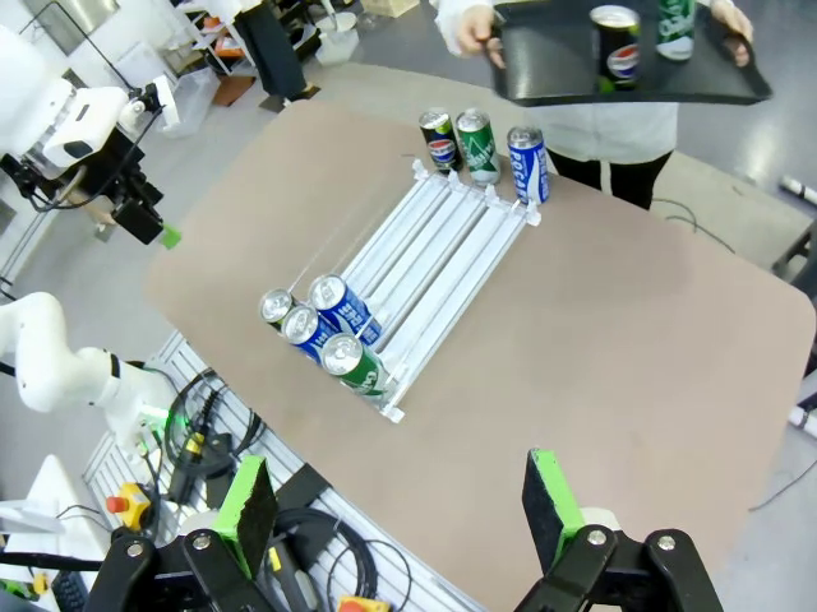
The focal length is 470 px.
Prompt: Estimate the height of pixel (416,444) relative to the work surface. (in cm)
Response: Relative to the work surface, the height of pixel (416,444) is 0.0 centimeters.

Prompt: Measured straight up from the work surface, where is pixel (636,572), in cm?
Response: Pixel (636,572) is 48.9 centimeters above the work surface.

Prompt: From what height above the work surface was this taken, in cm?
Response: The lens's height over the work surface is 59.4 centimeters.

